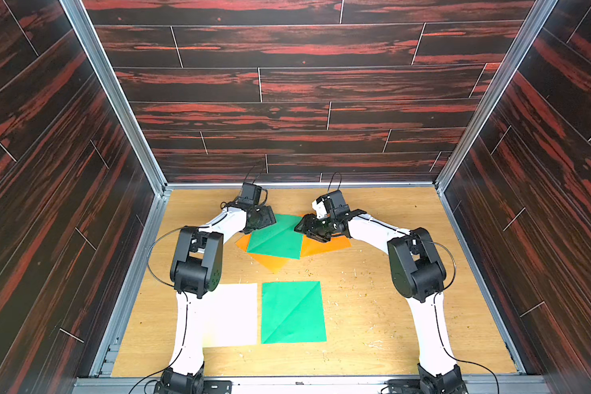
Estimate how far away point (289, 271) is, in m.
0.99
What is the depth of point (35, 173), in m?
0.65
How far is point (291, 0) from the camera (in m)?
0.74
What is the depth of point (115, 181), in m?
0.95
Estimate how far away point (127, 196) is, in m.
1.03
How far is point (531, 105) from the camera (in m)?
0.80
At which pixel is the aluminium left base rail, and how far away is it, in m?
(103, 366), 0.822 m
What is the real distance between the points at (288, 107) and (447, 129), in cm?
57.9
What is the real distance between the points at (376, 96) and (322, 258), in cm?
55.8
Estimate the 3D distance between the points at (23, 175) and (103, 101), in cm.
39.9
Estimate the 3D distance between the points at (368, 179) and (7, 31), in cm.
115.8
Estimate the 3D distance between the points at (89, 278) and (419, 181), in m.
1.26
